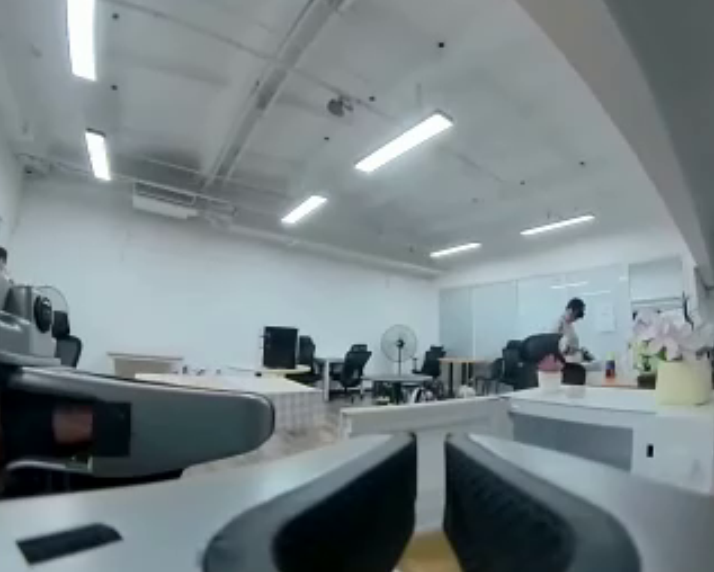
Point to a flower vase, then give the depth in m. column 679, row 368, 0.4 metres
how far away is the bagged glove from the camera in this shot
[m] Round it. No bagged glove in view, so I can't say.
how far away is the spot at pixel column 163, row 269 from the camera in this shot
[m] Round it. 4.8 metres.
